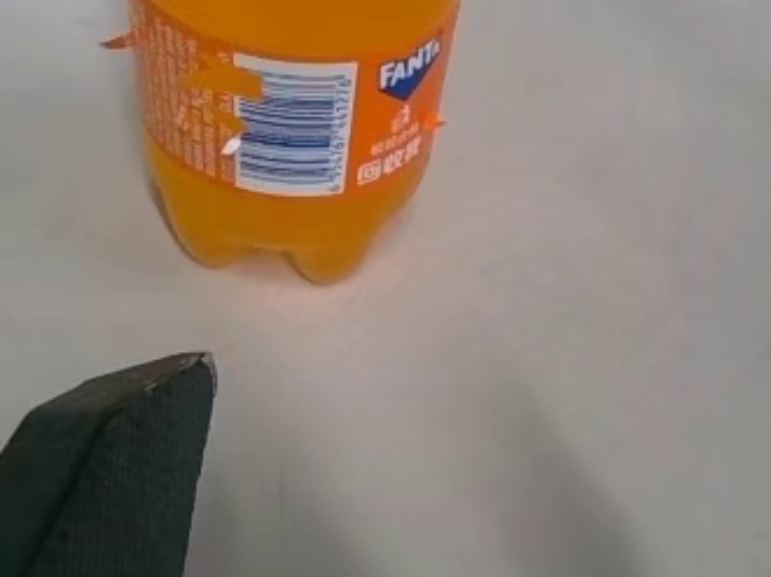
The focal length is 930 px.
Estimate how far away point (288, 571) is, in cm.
14.9
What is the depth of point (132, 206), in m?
0.19
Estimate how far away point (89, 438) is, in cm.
7.3
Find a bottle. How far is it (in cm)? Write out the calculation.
Pixel: (295, 36)
Edge pixels: (129, 10), (451, 35)
Size in the image = sqrt((451 - 129)^2 + (35 - 10)^2) = 323 px
True size ≈ 4.8 cm
Distance = focal length * true size / size in the image = 930 * 4.8 / 323 = 13.8 cm
